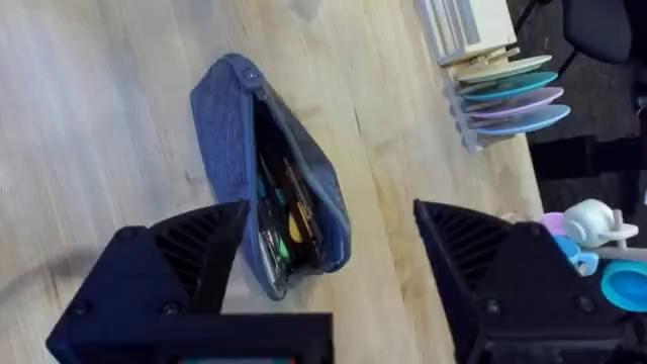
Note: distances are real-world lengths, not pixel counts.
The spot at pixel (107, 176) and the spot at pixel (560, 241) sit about 52.8 centimetres from each other.
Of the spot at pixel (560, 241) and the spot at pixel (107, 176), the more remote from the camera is the spot at pixel (560, 241).
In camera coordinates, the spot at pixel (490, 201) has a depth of 56.4 centimetres.
